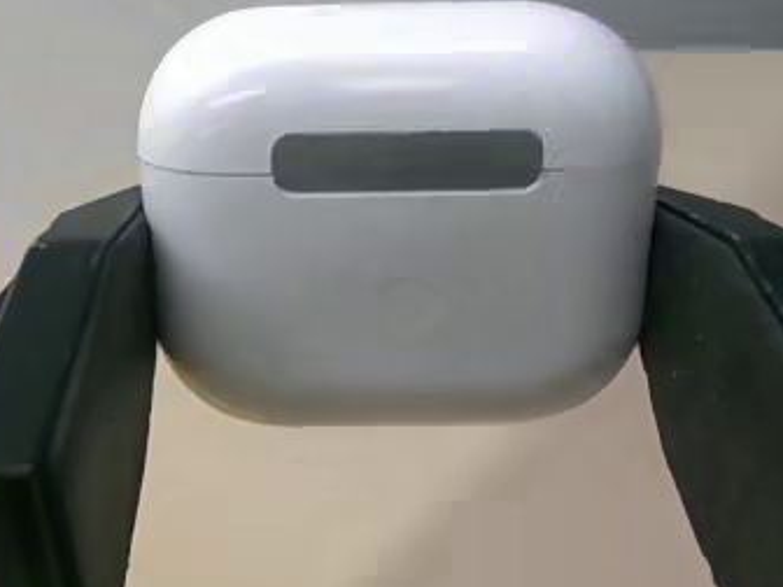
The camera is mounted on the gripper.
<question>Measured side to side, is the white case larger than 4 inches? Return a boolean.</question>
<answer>false</answer>
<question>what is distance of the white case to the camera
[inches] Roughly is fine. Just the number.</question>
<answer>3</answer>
